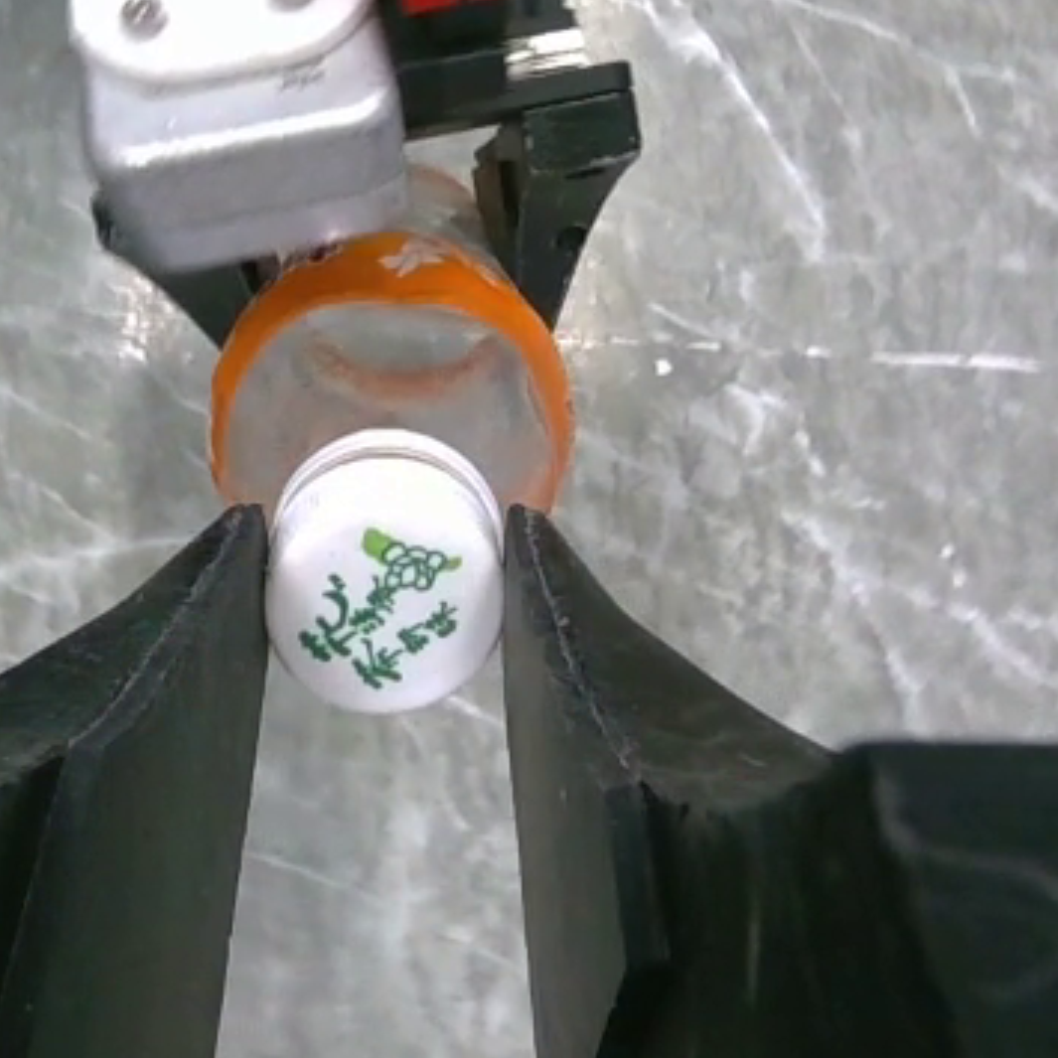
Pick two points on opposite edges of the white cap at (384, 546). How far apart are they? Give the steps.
Real size ≈ 3.5 cm
Edges: (384, 430), (384, 713)
Size in pixels = 713 - 430 = 283 px
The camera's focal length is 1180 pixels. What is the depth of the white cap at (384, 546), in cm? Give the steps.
Depth = focal length × real size / size in pixels = 1180 × 3.5 / 283 = 14.6 cm
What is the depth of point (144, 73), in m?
0.151
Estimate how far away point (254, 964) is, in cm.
40.7
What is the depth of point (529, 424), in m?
0.186
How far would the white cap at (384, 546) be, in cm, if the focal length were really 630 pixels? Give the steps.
Depth = focal length × real size / size in pixels = 630 × 3.5 / 283 = 7.8 cm
